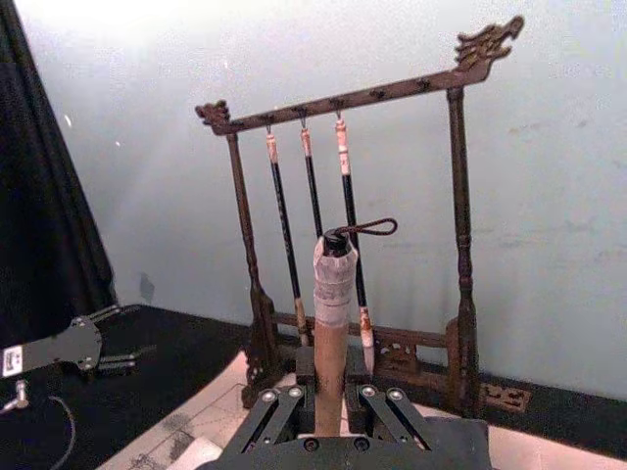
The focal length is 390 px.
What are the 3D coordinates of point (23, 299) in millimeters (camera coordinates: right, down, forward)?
(-668, 148, 885)

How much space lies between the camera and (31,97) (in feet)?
2.87

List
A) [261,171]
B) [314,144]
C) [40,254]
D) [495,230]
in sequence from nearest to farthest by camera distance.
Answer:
[495,230] → [314,144] → [261,171] → [40,254]

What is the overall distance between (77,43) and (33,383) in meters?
0.69

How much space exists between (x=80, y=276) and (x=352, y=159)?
776 millimetres

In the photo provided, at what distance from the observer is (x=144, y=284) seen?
902 mm

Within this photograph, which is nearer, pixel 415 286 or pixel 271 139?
pixel 271 139

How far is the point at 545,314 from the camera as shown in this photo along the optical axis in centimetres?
42.1

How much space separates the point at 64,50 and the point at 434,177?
0.82m

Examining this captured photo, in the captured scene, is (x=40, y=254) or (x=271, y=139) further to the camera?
(x=40, y=254)

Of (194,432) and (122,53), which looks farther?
(122,53)

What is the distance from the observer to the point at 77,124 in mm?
865

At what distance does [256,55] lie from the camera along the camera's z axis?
0.54 meters

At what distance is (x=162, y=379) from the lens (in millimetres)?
582

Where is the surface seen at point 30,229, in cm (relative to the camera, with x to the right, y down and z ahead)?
(-65.8, -1.3, 89.7)

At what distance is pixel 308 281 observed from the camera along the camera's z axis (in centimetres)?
60.8

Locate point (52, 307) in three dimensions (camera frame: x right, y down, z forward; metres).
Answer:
(-0.630, 0.177, 0.931)

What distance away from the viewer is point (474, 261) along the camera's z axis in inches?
17.68

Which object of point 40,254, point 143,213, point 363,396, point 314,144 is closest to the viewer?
point 363,396

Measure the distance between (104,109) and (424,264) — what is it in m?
0.71

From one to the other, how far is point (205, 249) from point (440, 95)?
49.8 centimetres

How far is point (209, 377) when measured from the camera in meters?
0.56

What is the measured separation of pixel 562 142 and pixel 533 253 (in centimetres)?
11.7
